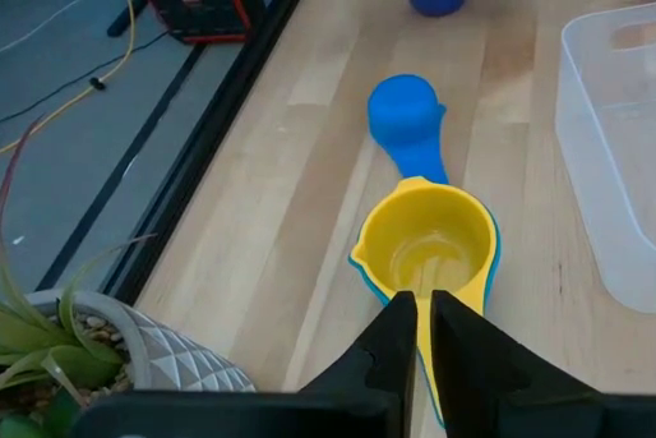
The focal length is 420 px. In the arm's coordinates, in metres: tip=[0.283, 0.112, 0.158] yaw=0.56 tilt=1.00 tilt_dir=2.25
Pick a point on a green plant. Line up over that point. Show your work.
Green plant: pixel (38, 349)
Going straight down, the gripper lands at: (450, 432)
Error right in the picture ~ -0.136 m
Error up in the picture ~ 0.003 m
Picture right, in the arm's axes = (cos(yaw), sin(yaw)) = (cos(0.56), sin(0.56)) = (0.847, 0.531)
Picture up, in the arm's axes = (-sin(yaw), cos(yaw)) = (-0.531, 0.847)
Move = error right * picture right + error up * picture up = -0.136 * (0.847, 0.531) + 0.003 * (-0.531, 0.847) = (-0.117, -0.070) m
New position = tip + move = (0.283, 0.112) + (-0.117, -0.070) = (0.166, 0.042) m
Distance to move = sqrt((-0.117)**2 + (-0.070)**2) = 0.136 m
Already lined up (within 0.02 m)? 0.136 >= 0.02, so no
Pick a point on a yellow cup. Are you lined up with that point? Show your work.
Yellow cup: pixel (426, 248)
Going straight down, the gripper lands at: (450, 432)
Error right in the picture ~ -0.004 m
Error up in the picture ~ 0.106 m
Picture right, in the arm's axes = (cos(yaw), sin(yaw)) = (cos(0.56), sin(0.56)) = (0.847, 0.531)
Picture up, in the arm's axes = (-sin(yaw), cos(yaw)) = (-0.531, 0.847)
Move = error right * picture right + error up * picture up = -0.004 * (0.847, 0.531) + 0.106 * (-0.531, 0.847) = (-0.060, 0.088) m
New position = tip + move = (0.283, 0.112) + (-0.060, 0.088) = (0.223, 0.200) m
Distance to move = sqrt((-0.060)**2 + 0.088**2) = 0.107 m
Lined up (within 0.02 m)? 0.107 >= 0.02, so no
